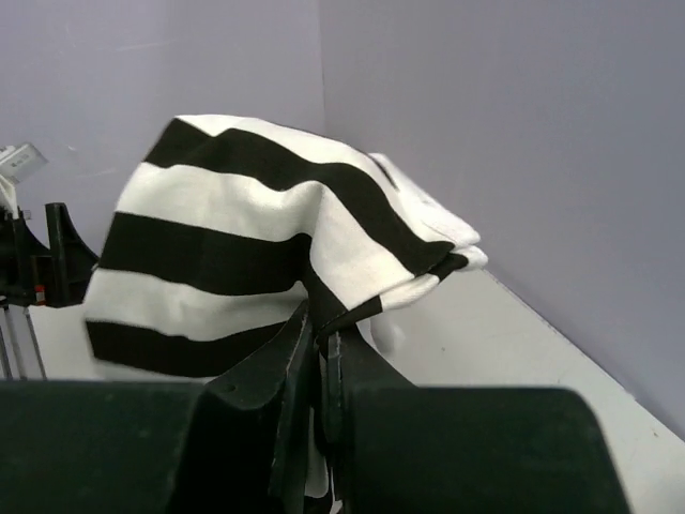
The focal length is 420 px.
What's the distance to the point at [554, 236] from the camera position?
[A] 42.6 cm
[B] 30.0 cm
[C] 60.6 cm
C
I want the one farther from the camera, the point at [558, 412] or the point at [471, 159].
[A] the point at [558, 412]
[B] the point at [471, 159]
B
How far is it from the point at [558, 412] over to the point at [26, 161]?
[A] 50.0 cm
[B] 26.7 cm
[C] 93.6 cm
A
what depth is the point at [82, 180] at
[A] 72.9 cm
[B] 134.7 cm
A
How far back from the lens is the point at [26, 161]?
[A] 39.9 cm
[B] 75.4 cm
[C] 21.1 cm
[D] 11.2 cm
A
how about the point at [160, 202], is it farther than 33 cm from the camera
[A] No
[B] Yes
A
